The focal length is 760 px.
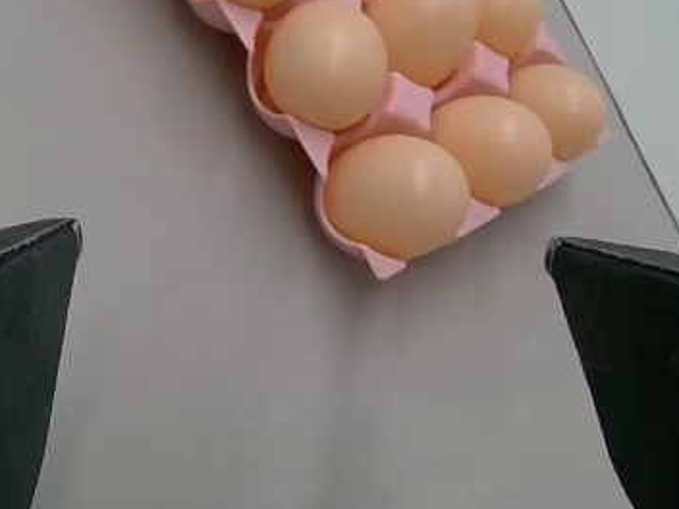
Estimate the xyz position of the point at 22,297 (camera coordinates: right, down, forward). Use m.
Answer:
(-0.033, 0.005, 0.077)

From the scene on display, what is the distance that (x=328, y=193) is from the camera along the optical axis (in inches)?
9.18

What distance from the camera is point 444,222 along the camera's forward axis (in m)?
0.230

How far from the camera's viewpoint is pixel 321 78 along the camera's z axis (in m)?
0.221

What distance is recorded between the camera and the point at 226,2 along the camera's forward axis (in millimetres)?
230

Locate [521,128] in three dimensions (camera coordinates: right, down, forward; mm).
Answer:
(59, -41, 251)

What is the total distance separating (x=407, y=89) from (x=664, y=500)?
0.594 feet

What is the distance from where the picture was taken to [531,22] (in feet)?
0.926

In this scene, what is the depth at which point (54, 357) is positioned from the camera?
92 millimetres

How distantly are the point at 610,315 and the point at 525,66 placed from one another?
0.700 feet

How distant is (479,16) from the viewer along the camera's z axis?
0.269 metres

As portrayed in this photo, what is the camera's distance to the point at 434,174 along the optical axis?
0.228 m

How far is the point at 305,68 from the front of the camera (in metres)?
0.221

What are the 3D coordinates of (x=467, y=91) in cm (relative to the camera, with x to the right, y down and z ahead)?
(4.4, -5.7, 26.7)
